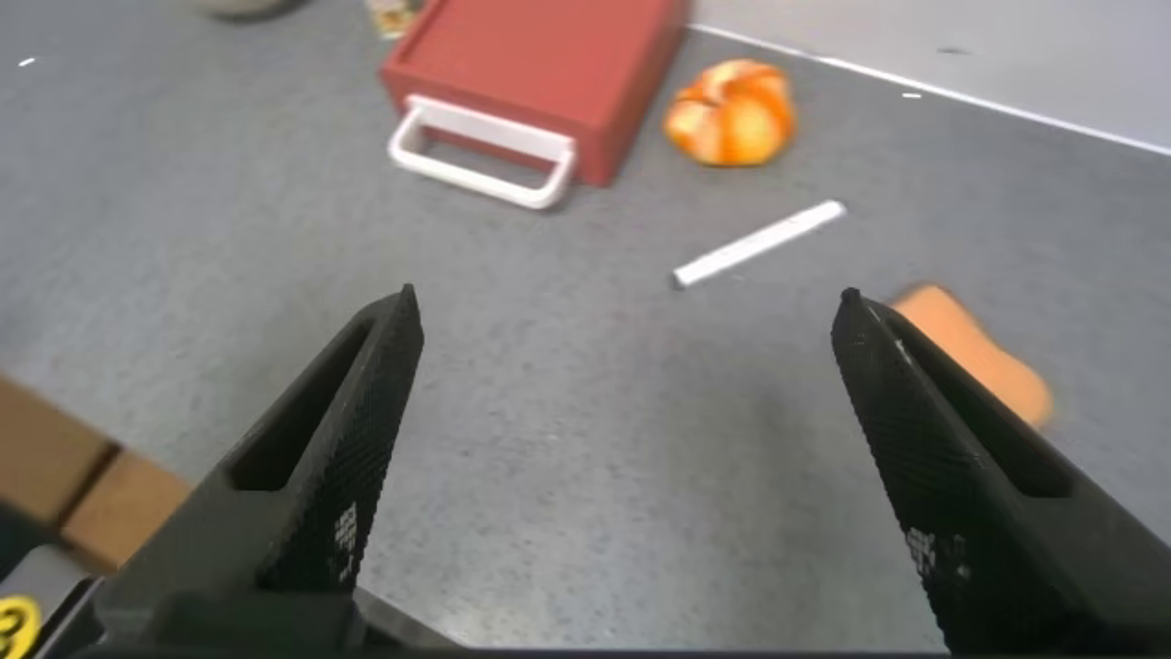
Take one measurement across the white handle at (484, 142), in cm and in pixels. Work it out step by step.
Actual size ≈ 6.2 cm
Edges: (471, 189), (492, 115)
Size in pixels = √((492 − 471)² + (189 − 115)²) = 77 px
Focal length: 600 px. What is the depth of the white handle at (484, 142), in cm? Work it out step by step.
Distance from the camera = focal length × actual size ÷ size in pixels = 600 × 6.2 ÷ 77 = 48.3 cm
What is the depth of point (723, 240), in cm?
47.4
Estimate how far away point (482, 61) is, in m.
0.471
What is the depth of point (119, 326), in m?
0.495
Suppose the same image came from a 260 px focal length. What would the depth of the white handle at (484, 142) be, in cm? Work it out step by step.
Distance from the camera = focal length × actual size ÷ size in pixels = 260 × 6.2 ÷ 77 = 20.9 cm
